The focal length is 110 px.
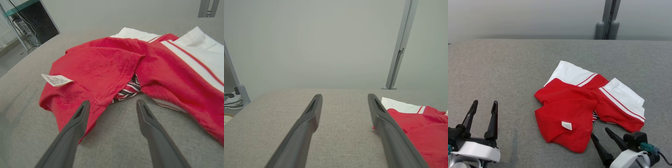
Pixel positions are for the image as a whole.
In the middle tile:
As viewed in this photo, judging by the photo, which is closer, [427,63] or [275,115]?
[275,115]

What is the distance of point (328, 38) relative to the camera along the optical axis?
658mm

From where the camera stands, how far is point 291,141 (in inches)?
2.46

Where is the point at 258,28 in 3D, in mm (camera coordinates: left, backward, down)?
(409, -643, -295)

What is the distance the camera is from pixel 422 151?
0.161 metres

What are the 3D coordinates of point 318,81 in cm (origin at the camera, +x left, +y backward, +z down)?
(11.1, -77.2, -1.4)

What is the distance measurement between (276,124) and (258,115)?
0.249 ft

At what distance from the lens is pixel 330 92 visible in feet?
1.461

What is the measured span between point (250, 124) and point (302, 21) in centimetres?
54.3

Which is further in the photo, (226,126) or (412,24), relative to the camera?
(412,24)

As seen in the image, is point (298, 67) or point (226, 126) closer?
point (226, 126)

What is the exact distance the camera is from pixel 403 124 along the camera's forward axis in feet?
0.719

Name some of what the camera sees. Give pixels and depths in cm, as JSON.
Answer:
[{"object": "garment", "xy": [431, 126], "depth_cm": 19.7}]

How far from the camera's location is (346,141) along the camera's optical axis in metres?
0.237

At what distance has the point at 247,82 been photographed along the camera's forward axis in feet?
2.586

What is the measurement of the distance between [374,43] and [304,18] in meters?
0.400

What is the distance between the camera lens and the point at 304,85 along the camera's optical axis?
78.6 cm

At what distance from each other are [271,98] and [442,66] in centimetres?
100.6
